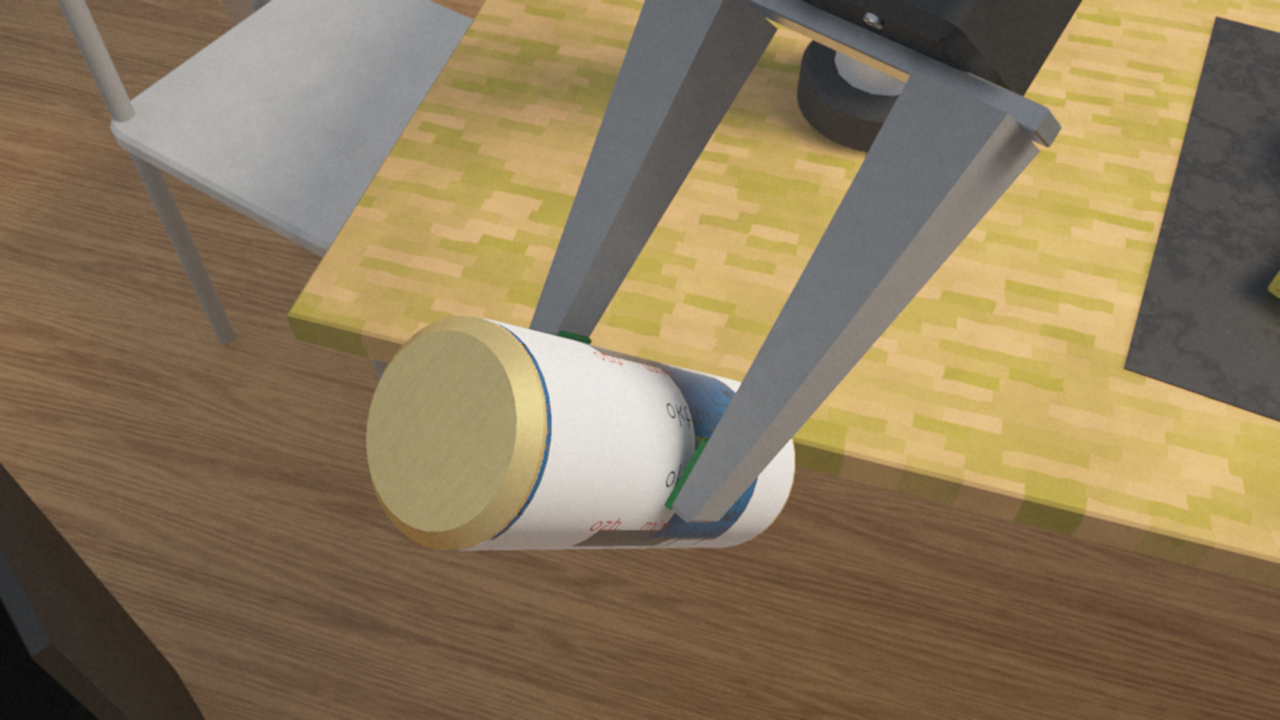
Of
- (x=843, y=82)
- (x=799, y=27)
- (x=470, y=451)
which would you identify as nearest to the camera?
(x=470, y=451)

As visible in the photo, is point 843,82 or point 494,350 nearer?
point 494,350

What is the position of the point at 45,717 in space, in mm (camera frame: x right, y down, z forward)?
(-623, 375, 1179)

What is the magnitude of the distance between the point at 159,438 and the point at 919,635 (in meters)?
1.141

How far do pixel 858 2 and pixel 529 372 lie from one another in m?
0.112

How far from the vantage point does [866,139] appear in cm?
77.0

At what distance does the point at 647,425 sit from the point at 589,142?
54.1cm

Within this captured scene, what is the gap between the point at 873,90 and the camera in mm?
765

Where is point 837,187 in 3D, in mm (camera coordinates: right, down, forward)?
(134, -117, 762)

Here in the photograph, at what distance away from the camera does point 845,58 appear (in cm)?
76.6

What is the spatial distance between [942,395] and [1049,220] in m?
0.171

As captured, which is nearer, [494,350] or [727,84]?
[494,350]

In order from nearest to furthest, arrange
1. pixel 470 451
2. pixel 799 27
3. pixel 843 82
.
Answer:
pixel 470 451, pixel 799 27, pixel 843 82

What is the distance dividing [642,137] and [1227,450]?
1.594 ft

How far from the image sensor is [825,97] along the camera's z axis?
0.768m

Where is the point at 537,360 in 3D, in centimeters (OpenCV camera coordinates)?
(-2.3, 0.0, 24.7)

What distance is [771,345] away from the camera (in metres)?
0.273

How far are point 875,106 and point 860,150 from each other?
0.033 metres

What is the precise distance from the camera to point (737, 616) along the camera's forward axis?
152.4 cm

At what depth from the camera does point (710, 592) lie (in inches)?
60.83

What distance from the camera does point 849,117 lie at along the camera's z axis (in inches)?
29.96

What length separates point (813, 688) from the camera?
146.5 centimetres
